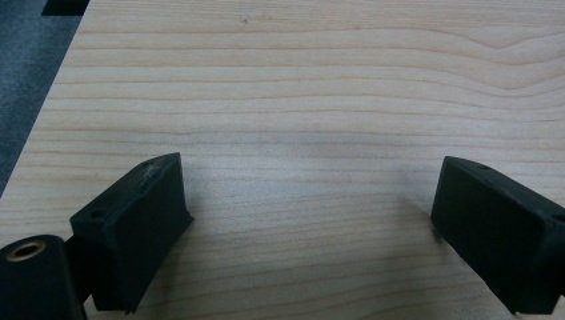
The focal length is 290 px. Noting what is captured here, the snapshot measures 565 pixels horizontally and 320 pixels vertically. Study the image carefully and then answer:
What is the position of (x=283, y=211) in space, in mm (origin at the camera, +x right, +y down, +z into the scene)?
(0, 18, 100)

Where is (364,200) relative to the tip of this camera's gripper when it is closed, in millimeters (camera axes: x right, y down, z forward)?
(19, 7, -11)

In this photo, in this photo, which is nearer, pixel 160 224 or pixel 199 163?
pixel 160 224

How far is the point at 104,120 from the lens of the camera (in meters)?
0.116

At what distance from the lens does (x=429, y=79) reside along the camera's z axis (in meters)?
0.126

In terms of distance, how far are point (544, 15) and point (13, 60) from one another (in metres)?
1.286

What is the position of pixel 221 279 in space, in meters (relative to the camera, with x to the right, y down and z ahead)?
(-0.019, 0.037, 0.091)

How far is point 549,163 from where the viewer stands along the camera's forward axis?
0.356ft

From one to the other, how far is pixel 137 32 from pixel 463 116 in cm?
15.1

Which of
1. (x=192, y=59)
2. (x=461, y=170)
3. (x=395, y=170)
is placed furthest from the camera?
(x=192, y=59)

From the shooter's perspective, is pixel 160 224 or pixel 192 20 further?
pixel 192 20

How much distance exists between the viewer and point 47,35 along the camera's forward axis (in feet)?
3.183

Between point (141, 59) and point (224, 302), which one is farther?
point (141, 59)

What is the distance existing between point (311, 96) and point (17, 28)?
52.43 inches

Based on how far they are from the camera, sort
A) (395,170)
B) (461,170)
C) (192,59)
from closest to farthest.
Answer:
(461,170) → (395,170) → (192,59)

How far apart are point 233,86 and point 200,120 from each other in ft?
0.070

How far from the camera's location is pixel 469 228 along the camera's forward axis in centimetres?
7.4

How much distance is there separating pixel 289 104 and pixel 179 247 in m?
0.068

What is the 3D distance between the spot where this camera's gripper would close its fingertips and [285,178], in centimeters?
1.1

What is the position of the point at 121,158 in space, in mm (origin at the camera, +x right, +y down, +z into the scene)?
(-61, -1, 109)

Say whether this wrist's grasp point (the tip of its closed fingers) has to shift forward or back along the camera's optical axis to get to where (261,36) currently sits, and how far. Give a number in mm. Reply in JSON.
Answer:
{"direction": "forward", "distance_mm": 24}

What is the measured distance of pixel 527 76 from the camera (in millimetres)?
127

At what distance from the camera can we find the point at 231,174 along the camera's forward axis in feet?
0.349

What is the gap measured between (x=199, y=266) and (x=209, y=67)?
0.084 metres

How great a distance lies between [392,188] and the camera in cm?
10.4

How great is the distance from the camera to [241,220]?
99 millimetres

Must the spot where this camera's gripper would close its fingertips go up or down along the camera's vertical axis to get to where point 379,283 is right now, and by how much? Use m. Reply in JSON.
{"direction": "down", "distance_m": 0.031}
